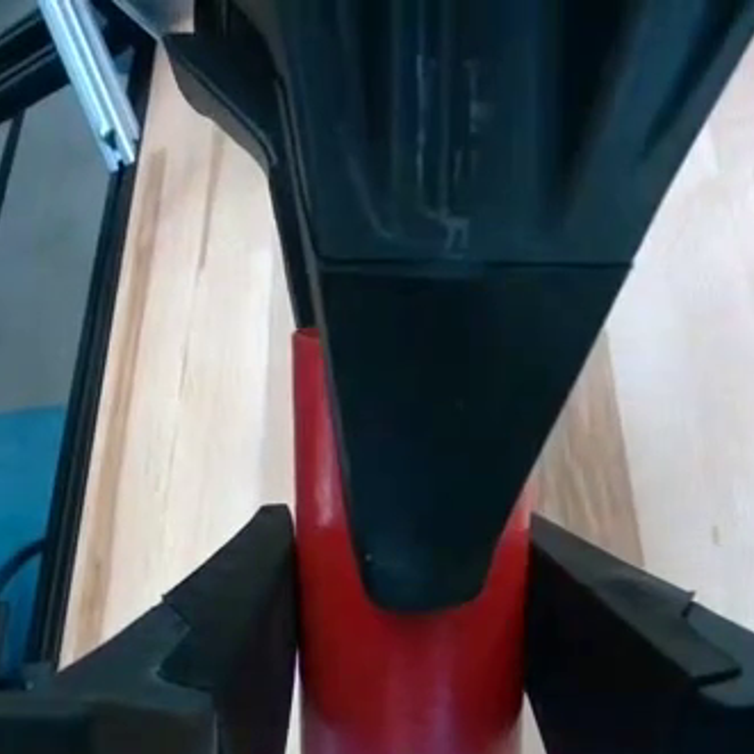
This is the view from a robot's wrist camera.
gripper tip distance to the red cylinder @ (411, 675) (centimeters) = 2.9
